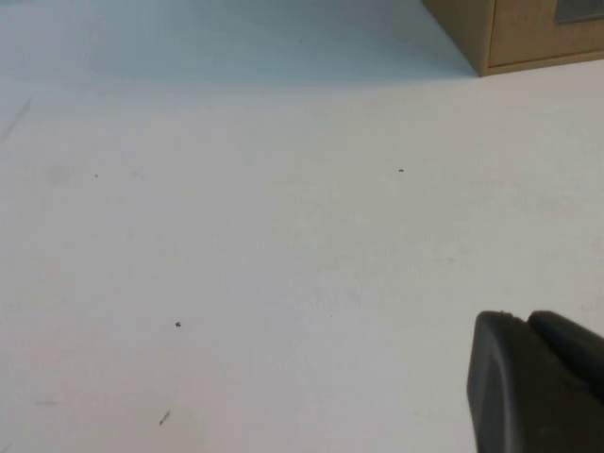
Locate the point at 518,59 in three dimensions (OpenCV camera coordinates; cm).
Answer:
(14.2, -11.1, 36.9)

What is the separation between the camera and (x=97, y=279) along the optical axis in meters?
0.287

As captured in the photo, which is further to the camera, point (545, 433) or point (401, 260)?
point (401, 260)

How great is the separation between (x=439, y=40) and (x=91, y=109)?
0.840 feet

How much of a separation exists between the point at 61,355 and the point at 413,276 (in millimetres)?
163

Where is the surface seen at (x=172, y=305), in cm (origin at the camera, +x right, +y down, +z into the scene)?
(-5.8, 3.4, 27.0)

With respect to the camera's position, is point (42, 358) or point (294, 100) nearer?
point (42, 358)

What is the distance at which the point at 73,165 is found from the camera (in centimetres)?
35.9

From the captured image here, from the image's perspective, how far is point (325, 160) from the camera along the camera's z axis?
1.097 ft

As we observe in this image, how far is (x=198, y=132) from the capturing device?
1.217 feet

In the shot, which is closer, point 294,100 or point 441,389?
point 441,389

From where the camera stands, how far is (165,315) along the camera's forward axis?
26.6 cm

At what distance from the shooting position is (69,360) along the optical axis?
0.837 ft

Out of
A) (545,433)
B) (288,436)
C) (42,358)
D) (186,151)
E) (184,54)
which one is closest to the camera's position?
(545,433)

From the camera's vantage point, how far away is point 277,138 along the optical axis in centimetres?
35.7

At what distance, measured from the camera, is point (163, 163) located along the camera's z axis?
13.83 inches

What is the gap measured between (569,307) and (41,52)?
1.468 feet

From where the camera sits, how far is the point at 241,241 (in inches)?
11.60

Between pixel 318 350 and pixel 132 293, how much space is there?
9.8cm

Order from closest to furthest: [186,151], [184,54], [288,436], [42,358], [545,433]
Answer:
[545,433] < [288,436] < [42,358] < [186,151] < [184,54]

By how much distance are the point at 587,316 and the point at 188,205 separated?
0.671 ft

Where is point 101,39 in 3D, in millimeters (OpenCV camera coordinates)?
(-165, -165, 490)

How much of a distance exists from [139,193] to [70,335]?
0.323 feet
